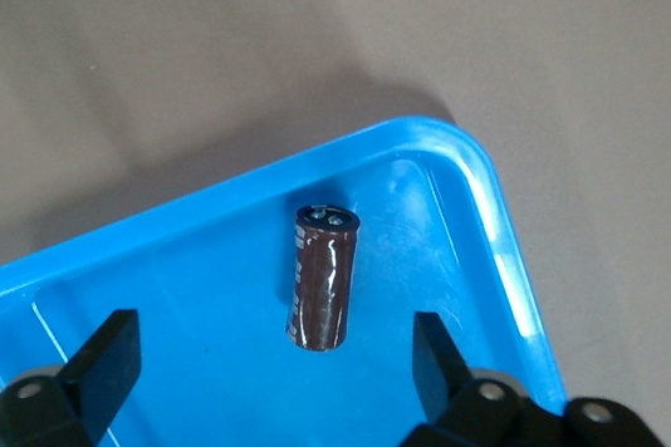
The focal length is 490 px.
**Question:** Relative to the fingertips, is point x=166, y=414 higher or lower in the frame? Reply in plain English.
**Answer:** In the frame, point x=166, y=414 appears lower than the fingertips.

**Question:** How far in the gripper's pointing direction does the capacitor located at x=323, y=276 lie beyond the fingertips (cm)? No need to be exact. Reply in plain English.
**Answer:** The forward distance from the fingertips along the gripper's pointing direction to the capacitor located at x=323, y=276 is 5 cm.

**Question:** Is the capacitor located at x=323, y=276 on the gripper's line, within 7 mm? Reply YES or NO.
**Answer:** NO

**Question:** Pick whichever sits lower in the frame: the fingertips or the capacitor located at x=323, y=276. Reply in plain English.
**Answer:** In the frame, the fingertips appear lower than the capacitor located at x=323, y=276.

